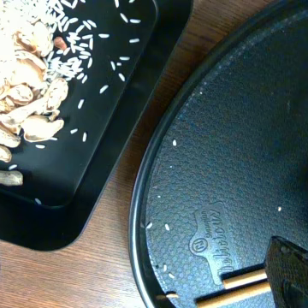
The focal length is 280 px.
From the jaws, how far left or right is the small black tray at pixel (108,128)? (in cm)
left: 1.7 centimetres
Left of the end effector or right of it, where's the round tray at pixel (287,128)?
right
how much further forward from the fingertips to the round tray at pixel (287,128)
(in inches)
5.5 inches
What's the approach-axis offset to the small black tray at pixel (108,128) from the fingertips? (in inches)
4.7 inches
